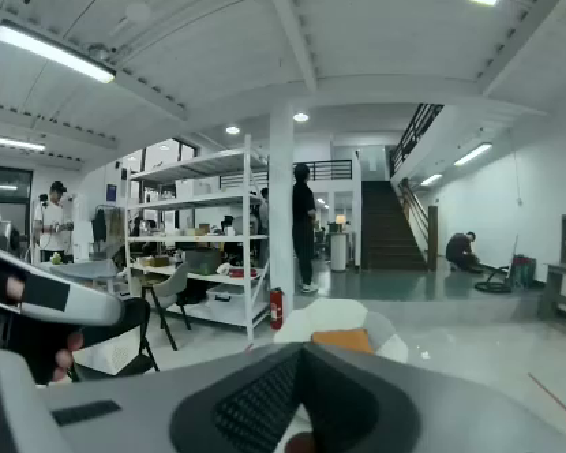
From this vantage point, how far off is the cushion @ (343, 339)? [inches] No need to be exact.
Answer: 44 in
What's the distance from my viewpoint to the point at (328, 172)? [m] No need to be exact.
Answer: 7.81 m
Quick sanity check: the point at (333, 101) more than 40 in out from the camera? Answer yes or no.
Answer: yes
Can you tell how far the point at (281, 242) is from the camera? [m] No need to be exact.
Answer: 2.24 m
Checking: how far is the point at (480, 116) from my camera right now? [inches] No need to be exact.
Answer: 82 in
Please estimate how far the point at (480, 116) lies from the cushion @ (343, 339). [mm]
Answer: 3643 mm
